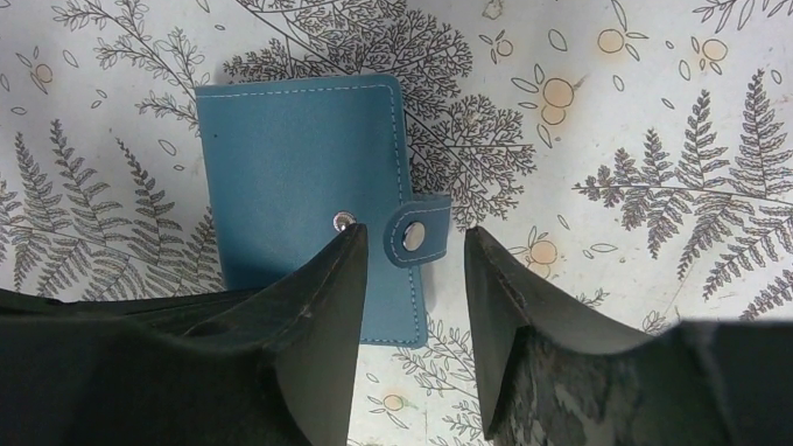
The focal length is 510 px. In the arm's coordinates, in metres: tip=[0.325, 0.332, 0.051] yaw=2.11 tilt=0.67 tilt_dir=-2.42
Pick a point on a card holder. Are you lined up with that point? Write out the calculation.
Card holder: pixel (301, 137)
Going straight down, the gripper lands at: (426, 212)
Gap right in the image ≈ -0.042 m
Gap up in the image ≈ 0.026 m
Image right, in the arm's axes = (cos(yaw), sin(yaw)) = (cos(2.11), sin(2.11)) = (-0.513, 0.858)
Image up, in the arm's axes = (-sin(yaw), cos(yaw)) = (-0.858, -0.513)
Move = gap right × image right + gap up × image up = -0.042 × (-0.513, 0.858) + 0.026 × (-0.858, -0.513) = (-0.001, -0.049) m
Goal = tip + move = (0.325, 0.332) + (-0.001, -0.049) = (0.324, 0.283) m
Length of the move = √((-0.001)² + (-0.049)²) = 0.049 m
Lined up (within 0.02 m)? 0.049 ≥ 0.02, so no
